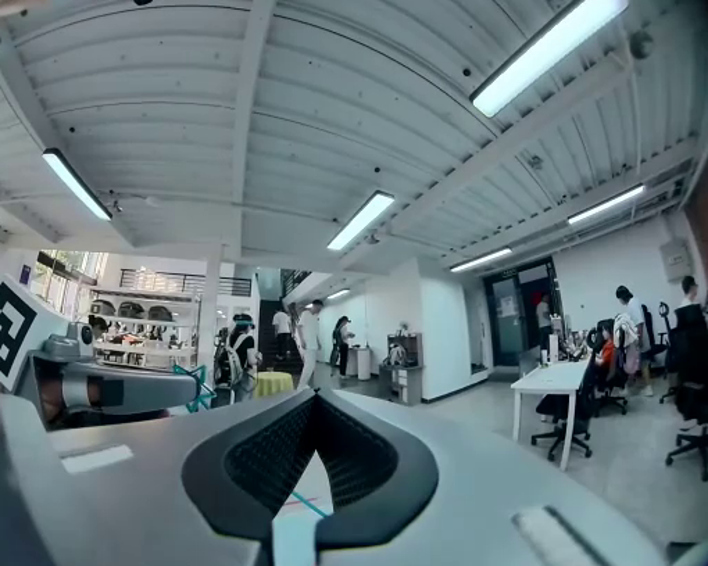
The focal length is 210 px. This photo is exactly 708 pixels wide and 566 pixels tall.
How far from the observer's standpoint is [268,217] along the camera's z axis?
264.5 cm

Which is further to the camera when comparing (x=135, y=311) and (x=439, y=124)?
(x=135, y=311)

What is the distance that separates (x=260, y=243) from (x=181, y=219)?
133.6cm

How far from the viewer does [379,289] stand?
16.373ft

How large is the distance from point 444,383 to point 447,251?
2.555 m

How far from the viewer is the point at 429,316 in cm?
392.9

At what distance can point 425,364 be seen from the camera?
11.897ft

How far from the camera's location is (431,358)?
368.9 cm

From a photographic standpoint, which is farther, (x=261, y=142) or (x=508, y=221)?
(x=508, y=221)

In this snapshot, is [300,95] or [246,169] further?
[246,169]

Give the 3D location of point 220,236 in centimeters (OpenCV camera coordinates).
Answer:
(-214.2, -78.0, 294.2)

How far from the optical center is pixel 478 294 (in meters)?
4.907

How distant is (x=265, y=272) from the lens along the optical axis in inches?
181.25

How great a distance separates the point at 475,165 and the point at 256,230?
2.927 metres

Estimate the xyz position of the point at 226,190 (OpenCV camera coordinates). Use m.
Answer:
(-1.396, -1.065, 1.997)

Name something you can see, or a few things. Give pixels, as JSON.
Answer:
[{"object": "teal star", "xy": [204, 390]}]

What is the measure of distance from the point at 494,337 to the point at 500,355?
1.422ft

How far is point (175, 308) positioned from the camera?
258.6 cm
